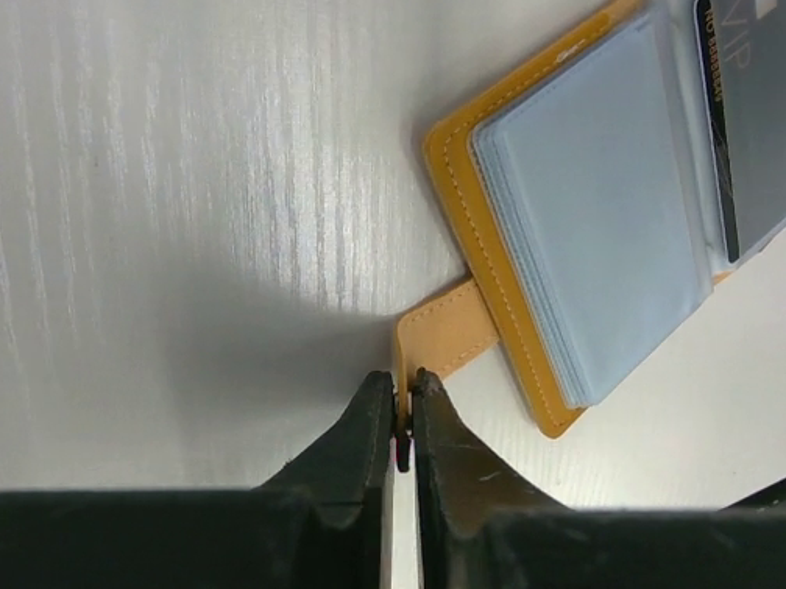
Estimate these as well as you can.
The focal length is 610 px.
> sideways offset the card holder seen at column 574, row 175 vs gripper
No need to be exact.
Right: 4 centimeters.
> To center the gripper on the thin credit card seen at column 761, row 19, go left or right?
Right.
> How far away from the viewer does the card holder seen at column 574, row 175 sit? No need to be exact.
About 15 centimeters.
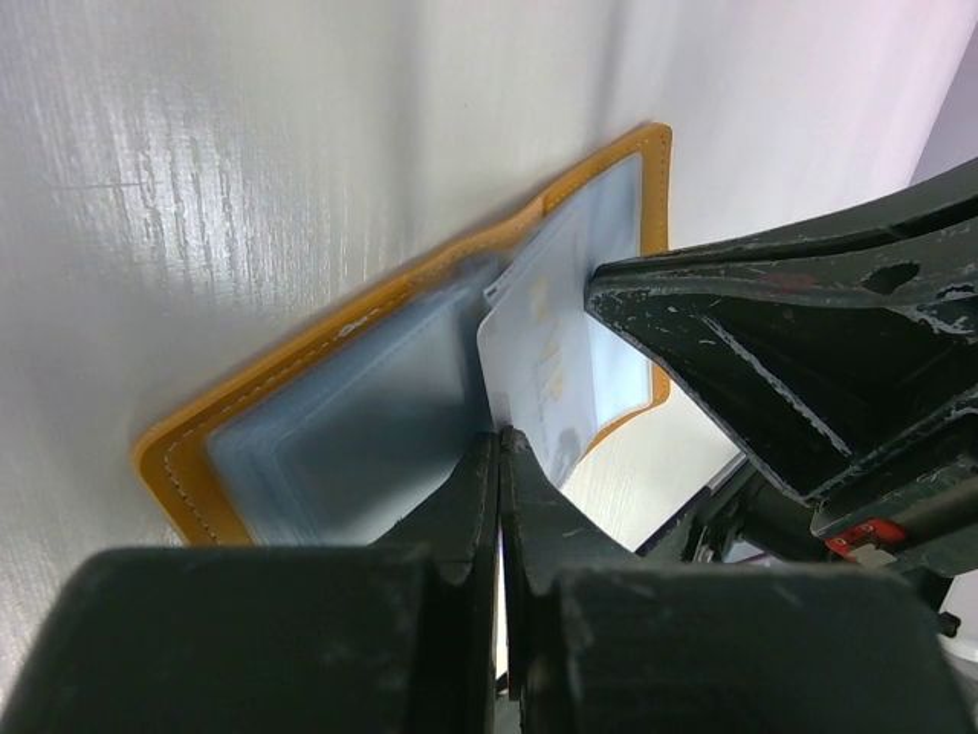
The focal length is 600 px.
> sideways offset the card holder seen at column 208, row 465 vs gripper
No need to be exact.
Left: 5 centimeters.
> How far away from the viewer does the card holder seen at column 208, row 465 sit? No need to be exact.
About 10 centimeters.
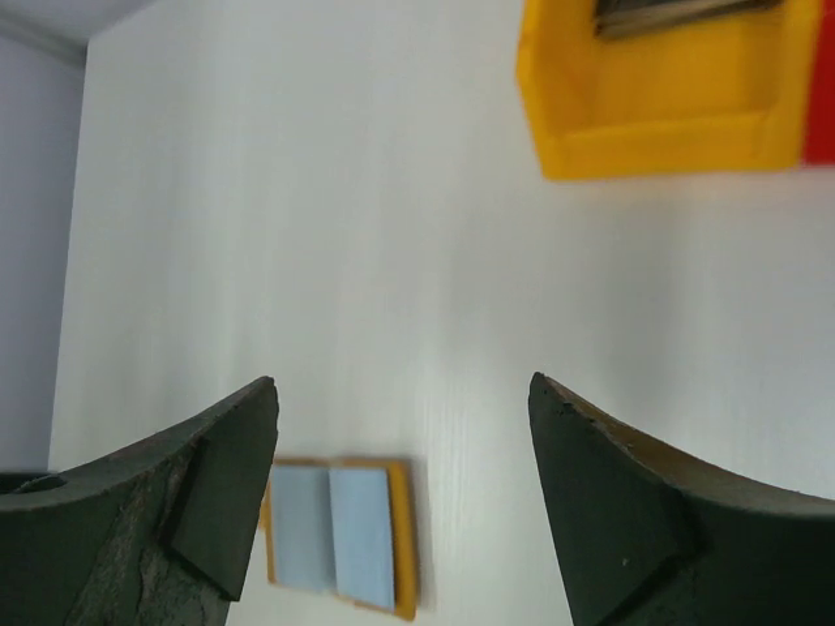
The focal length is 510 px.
> sideways offset the yellow tray seen at column 699, row 97 vs gripper
No need to be exact.
Right: 16 centimeters.
> How far away from the viewer does the yellow tray seen at column 699, row 97 sit? No need to be exact.
About 27 centimeters.
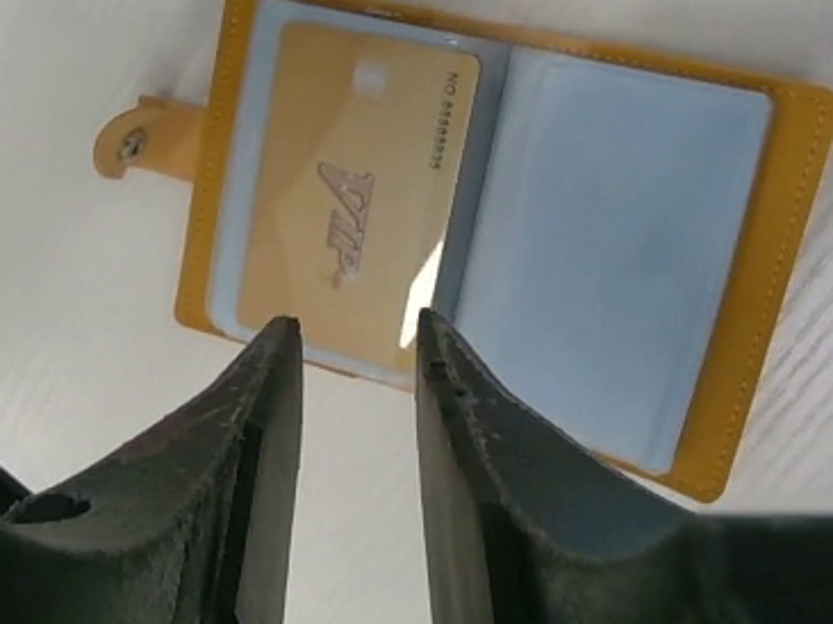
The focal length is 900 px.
> How far away from the viewer does the tan-orange card holder seen at column 399, row 115 sit? No need to be exact.
About 23 centimeters.
